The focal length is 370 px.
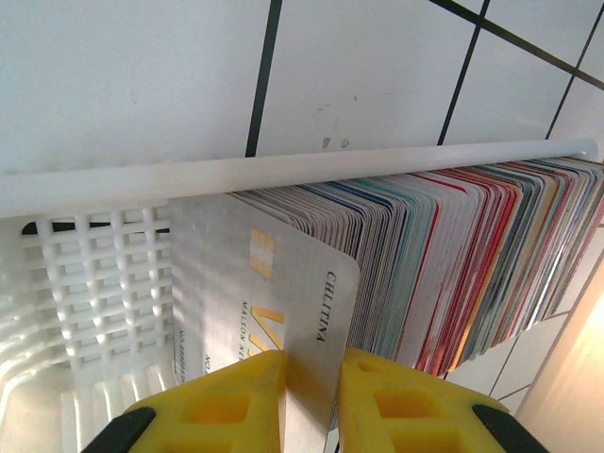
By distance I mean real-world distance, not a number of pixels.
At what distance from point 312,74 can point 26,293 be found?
0.117m

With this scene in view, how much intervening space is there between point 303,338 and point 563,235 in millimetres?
144

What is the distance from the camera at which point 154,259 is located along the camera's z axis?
0.127m

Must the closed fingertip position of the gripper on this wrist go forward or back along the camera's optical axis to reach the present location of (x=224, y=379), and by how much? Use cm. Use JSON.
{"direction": "back", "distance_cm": 1.9}

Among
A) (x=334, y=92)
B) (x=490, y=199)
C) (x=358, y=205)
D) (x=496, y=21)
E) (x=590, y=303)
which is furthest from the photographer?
(x=590, y=303)

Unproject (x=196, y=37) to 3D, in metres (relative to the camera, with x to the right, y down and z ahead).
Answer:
(-0.031, -0.057, 0.109)

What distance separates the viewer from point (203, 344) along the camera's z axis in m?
0.122

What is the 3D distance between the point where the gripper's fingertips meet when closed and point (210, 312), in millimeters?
37

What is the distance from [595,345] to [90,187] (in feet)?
1.683

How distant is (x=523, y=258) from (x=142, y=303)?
14.8cm

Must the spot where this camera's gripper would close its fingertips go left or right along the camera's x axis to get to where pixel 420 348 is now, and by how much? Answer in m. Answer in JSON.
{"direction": "right", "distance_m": 0.040}

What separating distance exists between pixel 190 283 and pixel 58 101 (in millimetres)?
63

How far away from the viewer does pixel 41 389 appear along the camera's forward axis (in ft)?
0.409

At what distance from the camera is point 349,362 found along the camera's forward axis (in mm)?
80

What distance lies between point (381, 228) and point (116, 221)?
8.1 cm

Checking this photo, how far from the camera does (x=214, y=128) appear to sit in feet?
0.401

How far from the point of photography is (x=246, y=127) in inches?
5.04

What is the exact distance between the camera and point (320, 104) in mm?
139

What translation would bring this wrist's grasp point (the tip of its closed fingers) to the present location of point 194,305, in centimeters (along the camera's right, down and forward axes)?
(-3.7, -1.0, 2.8)

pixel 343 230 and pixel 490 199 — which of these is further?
pixel 490 199

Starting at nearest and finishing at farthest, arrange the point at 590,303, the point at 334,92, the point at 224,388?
the point at 224,388
the point at 334,92
the point at 590,303

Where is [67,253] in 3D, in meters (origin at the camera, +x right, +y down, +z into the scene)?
(-0.071, 0.007, 0.113)

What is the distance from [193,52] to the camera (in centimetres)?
11.0

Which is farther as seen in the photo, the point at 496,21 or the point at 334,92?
the point at 496,21

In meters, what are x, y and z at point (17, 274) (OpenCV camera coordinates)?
(-0.083, 0.013, 0.108)

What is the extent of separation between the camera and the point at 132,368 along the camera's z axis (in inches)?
5.49

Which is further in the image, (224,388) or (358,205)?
(358,205)
